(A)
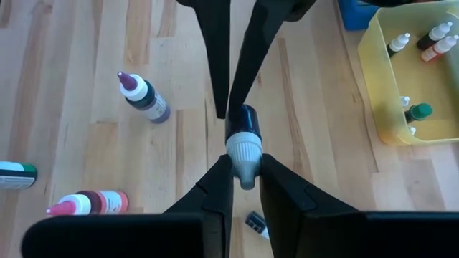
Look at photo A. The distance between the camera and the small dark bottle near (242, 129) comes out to 11.0 cm.
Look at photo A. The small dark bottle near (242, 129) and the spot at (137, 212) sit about 26.4 cm from each other.
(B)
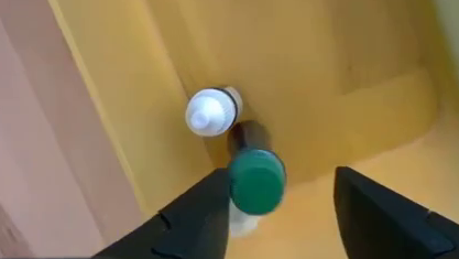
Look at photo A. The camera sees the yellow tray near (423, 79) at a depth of 34.3 cm.
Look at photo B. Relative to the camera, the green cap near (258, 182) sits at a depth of 10.6 cm.
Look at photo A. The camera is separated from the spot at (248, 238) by 29.8 cm.
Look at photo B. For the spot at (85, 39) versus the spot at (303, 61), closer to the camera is the spot at (85, 39).
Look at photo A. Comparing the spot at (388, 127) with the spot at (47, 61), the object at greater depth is the spot at (47, 61).
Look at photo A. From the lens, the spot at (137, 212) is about 31.1 cm away.
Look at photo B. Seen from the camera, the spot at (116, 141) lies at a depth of 10.8 cm.
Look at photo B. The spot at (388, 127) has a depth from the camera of 16.0 cm.
